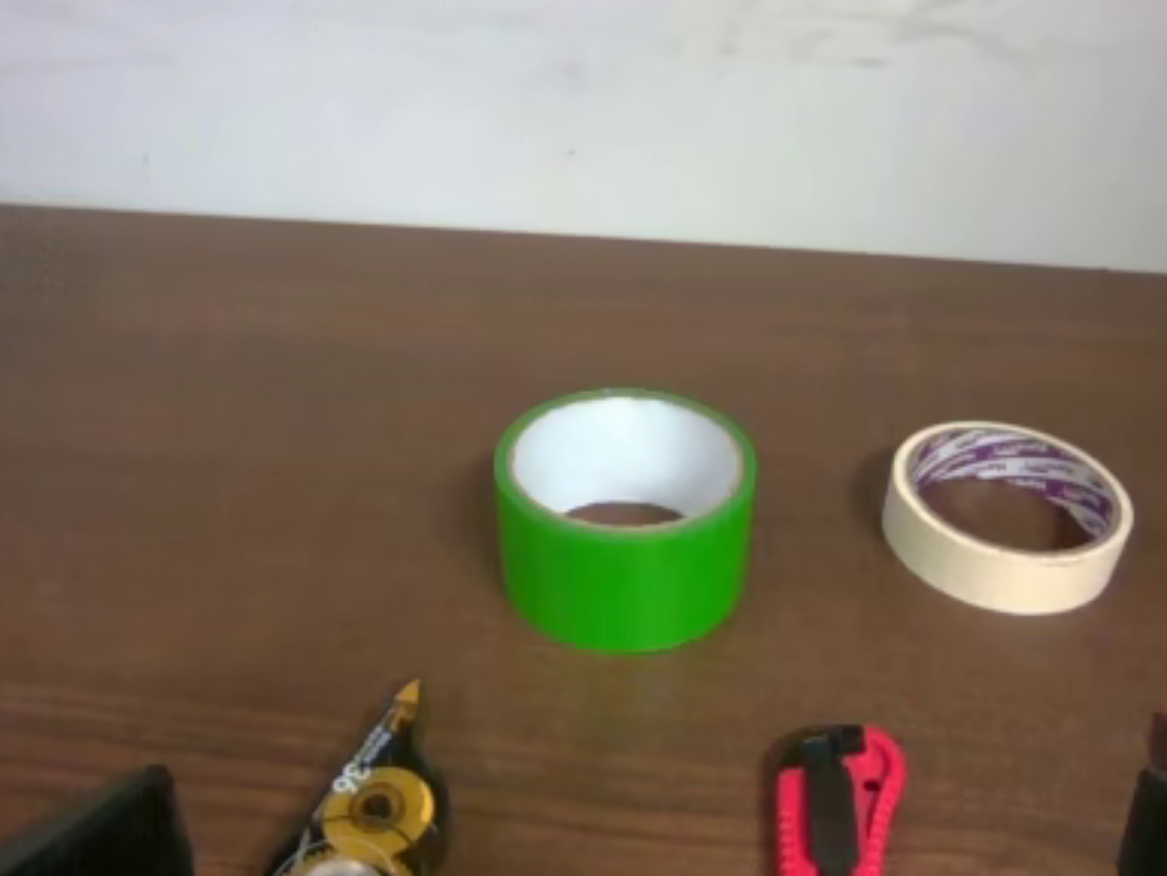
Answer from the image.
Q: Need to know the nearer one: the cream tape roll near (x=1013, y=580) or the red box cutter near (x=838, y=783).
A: the red box cutter
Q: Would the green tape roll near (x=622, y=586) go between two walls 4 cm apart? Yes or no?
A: no
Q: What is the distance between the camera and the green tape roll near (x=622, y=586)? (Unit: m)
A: about 0.314 m
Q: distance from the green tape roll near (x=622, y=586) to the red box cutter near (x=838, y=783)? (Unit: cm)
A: about 8.8 cm
